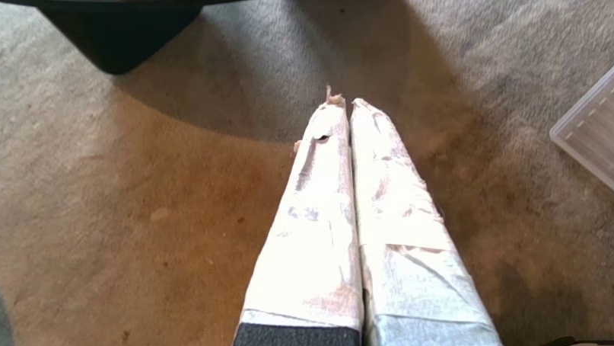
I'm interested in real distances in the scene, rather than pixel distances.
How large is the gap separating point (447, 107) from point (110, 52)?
1.838ft

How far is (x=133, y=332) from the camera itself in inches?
26.80

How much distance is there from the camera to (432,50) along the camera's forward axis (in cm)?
87.5

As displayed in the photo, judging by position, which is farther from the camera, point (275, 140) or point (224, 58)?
point (224, 58)

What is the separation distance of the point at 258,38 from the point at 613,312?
701 millimetres

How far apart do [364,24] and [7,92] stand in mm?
644

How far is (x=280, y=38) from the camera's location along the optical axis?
88.4 cm

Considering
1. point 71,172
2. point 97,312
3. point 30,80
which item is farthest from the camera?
point 30,80

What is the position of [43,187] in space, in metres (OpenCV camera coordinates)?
(-0.412, 0.022, 0.763)

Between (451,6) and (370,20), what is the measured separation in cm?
16.1

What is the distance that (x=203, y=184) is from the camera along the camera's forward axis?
768mm

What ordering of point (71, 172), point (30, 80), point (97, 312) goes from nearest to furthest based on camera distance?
point (97, 312) → point (71, 172) → point (30, 80)

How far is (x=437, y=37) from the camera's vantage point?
0.888 m

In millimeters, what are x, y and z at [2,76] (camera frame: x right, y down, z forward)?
(-538, -170, 847)

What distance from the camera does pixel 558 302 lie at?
2.310 ft

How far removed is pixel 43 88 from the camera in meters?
0.837

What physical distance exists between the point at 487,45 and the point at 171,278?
0.668m

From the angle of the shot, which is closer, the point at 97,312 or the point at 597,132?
the point at 97,312

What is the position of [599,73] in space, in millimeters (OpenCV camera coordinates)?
(515, -175, 860)

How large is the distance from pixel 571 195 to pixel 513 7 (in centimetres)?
38.2

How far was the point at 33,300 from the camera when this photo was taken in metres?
0.695

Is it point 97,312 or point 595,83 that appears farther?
point 595,83

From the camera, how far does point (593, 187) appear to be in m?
0.773
